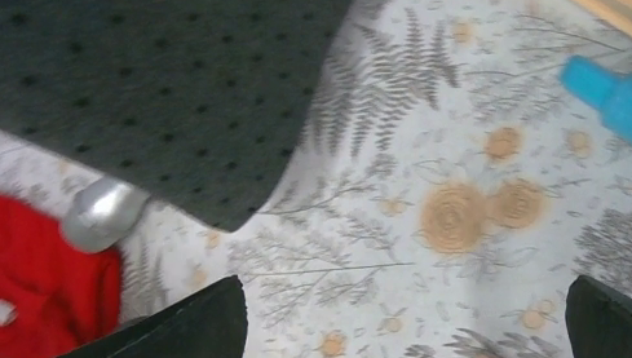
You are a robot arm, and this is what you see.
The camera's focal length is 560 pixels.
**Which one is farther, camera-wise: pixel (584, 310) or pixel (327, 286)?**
Pixel (327, 286)

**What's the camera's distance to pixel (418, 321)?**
34.0 cm

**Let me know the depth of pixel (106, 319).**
48.6 cm

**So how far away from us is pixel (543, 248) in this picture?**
30.4 cm

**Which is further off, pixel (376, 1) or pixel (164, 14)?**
Pixel (376, 1)

